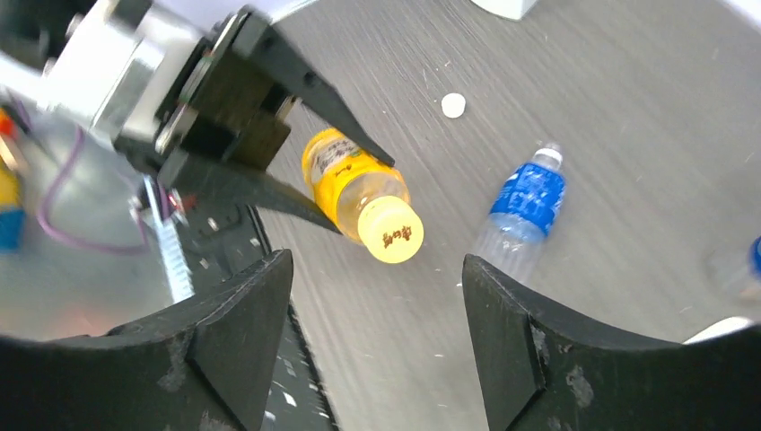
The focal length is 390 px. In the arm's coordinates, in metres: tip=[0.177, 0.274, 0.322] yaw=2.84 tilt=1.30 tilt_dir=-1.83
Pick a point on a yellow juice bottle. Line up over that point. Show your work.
Yellow juice bottle: pixel (357, 186)
Where the gripper would land: (414, 343)
Gap right in the image ≈ -0.018 m
Gap up in the image ≈ 0.062 m
Image right, in the arm's axes = (cos(yaw), sin(yaw)) = (cos(2.84), sin(2.84)) = (-0.955, 0.297)
Image up, in the arm's axes = (-sin(yaw), cos(yaw)) = (-0.297, -0.955)
Move = gap right · image right + gap up · image up = -0.018 · (-0.955, 0.297) + 0.062 · (-0.297, -0.955) = (-0.001, -0.065) m
New position = tip + move = (0.177, 0.274) + (-0.001, -0.065) = (0.176, 0.209) m
Distance to move = √((-0.001)² + (-0.065)²) = 0.065 m
Lined up to begin with (within 0.02 m)? 0.065 ≥ 0.02, so no
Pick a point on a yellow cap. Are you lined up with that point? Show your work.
Yellow cap: pixel (389, 224)
Where the gripper would land: (414, 343)
Gap right in the image ≈ 0.002 m
Gap up in the image ≈ 0.029 m
Image right, in the arm's axes = (cos(yaw), sin(yaw)) = (cos(2.84), sin(2.84)) = (-0.955, 0.297)
Image up, in the arm's axes = (-sin(yaw), cos(yaw)) = (-0.297, -0.955)
Move = gap right · image right + gap up · image up = 0.002 · (-0.955, 0.297) + 0.029 · (-0.297, -0.955) = (-0.011, -0.027) m
New position = tip + move = (0.177, 0.274) + (-0.011, -0.027) = (0.166, 0.247) m
Distance to move = √((-0.011)² + (-0.027)²) = 0.029 m
Lined up (within 0.02 m)? 0.029 ≥ 0.02, so no
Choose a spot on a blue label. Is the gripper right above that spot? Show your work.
Blue label: pixel (529, 199)
Where the gripper would land: (414, 343)
Gap right in the image ≈ 0.129 m
Gap up in the image ≈ 0.138 m
Image right, in the arm's axes = (cos(yaw), sin(yaw)) = (cos(2.84), sin(2.84)) = (-0.955, 0.297)
Image up, in the arm's axes = (-sin(yaw), cos(yaw)) = (-0.297, -0.955)
Move = gap right · image right + gap up · image up = 0.129 · (-0.955, 0.297) + 0.138 · (-0.297, -0.955) = (-0.164, -0.093) m
New position = tip + move = (0.177, 0.274) + (-0.164, -0.093) = (0.013, 0.181) m
Distance to move = √((-0.164)² + (-0.093)²) = 0.189 m
Lined up (within 0.02 m)? 0.189 ≥ 0.02, so no
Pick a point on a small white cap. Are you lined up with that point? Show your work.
Small white cap: pixel (452, 102)
Where the gripper would land: (414, 343)
Gap right in the image ≈ 0.061 m
Gap up in the image ≈ 0.310 m
Image right, in the arm's axes = (cos(yaw), sin(yaw)) = (cos(2.84), sin(2.84)) = (-0.955, 0.297)
Image up, in the arm's axes = (-sin(yaw), cos(yaw)) = (-0.297, -0.955)
Move = gap right · image right + gap up · image up = 0.061 · (-0.955, 0.297) + 0.310 · (-0.297, -0.955) = (-0.150, -0.278) m
New position = tip + move = (0.177, 0.274) + (-0.150, -0.278) = (0.027, -0.004) m
Distance to move = √((-0.150)² + (-0.278)²) = 0.316 m
Lined up (within 0.02 m)? 0.316 ≥ 0.02, so no
